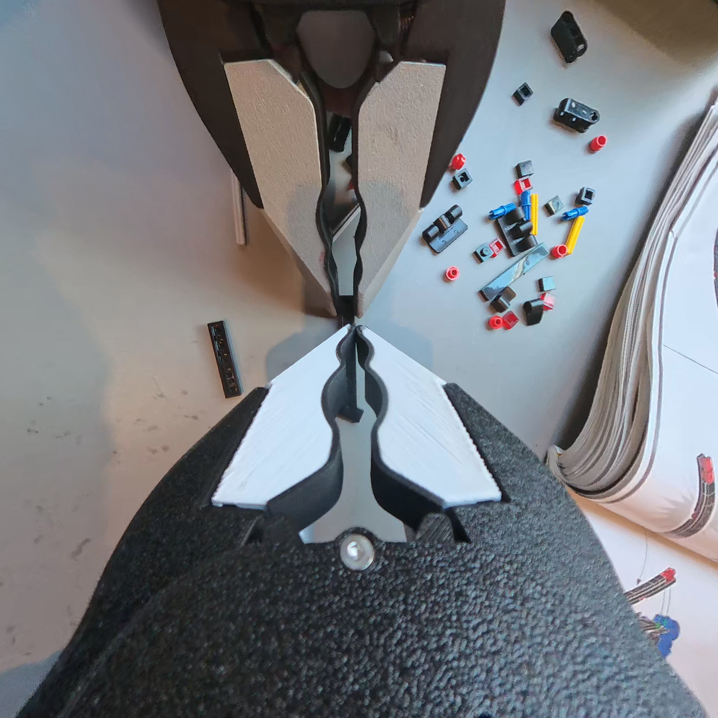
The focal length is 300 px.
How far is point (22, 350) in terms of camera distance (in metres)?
0.149

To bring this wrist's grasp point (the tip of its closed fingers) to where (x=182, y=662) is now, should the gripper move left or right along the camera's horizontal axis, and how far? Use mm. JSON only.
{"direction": "left", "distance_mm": 23}

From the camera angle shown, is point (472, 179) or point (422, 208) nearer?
point (422, 208)

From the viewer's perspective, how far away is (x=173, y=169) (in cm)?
15.4

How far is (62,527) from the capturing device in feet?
0.508

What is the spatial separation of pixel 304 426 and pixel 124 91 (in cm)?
19.4

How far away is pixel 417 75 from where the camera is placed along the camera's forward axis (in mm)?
88

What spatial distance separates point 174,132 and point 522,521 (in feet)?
0.707

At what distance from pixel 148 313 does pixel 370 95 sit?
141 mm

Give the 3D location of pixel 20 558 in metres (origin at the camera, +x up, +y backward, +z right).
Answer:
(-0.101, -0.153, -0.172)

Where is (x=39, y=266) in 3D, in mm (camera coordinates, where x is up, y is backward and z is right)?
(45, -148, -157)

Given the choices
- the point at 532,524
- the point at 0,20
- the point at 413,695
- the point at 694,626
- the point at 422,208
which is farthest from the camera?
the point at 694,626

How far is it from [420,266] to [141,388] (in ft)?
0.540

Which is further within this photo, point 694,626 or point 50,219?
point 694,626

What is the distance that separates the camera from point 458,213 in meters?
0.166

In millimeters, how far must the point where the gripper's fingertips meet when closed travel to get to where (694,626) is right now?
257

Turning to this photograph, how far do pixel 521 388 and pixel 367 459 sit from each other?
0.336 feet

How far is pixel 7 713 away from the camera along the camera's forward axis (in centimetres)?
15.5

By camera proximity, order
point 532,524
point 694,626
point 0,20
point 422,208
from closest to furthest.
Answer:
1. point 532,524
2. point 422,208
3. point 0,20
4. point 694,626

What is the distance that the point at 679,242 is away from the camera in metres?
0.174

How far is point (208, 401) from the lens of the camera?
0.530 feet

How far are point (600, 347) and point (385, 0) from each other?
201mm

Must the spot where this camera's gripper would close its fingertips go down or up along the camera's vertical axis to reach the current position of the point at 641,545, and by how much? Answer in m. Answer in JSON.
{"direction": "down", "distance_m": 0.119}

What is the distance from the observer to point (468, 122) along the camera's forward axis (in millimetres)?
96

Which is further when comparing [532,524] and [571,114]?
[571,114]

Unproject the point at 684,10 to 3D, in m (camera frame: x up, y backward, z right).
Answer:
(0.213, -0.184, 0.199)

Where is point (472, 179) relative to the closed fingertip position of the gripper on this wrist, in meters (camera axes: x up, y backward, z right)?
(0.090, -0.021, 0.066)
